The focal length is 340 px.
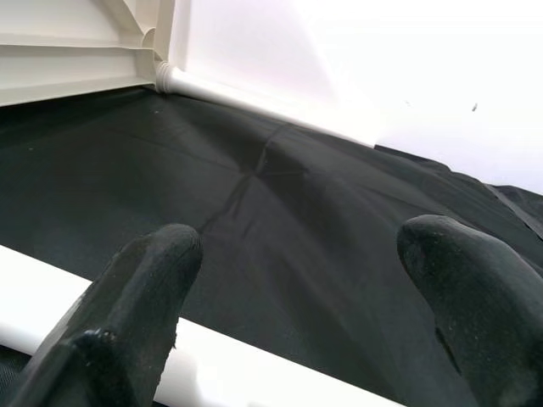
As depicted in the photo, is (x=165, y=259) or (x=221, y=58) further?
(x=221, y=58)

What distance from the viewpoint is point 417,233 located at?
0.304 ft

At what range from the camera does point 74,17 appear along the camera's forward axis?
0.378 m

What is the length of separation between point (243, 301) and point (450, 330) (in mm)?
107

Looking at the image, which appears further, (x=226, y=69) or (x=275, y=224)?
(x=226, y=69)

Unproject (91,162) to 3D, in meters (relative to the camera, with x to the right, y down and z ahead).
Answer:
(-0.141, -0.029, 0.272)

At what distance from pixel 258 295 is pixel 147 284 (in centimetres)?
11.6

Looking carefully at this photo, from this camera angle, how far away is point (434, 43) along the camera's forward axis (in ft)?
1.754

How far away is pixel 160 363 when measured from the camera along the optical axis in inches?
2.97

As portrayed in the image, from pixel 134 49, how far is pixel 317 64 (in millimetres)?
293

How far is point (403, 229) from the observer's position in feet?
0.327

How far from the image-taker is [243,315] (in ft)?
0.524

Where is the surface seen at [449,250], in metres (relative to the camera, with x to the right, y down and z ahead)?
(0.042, 0.012, 0.079)

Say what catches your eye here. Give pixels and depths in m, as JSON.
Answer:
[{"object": "cloth", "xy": [280, 220], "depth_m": 0.257}]

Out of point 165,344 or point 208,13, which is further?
point 208,13

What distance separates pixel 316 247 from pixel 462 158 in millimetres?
472

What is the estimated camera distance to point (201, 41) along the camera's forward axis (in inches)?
24.22

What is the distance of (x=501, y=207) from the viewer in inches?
17.58
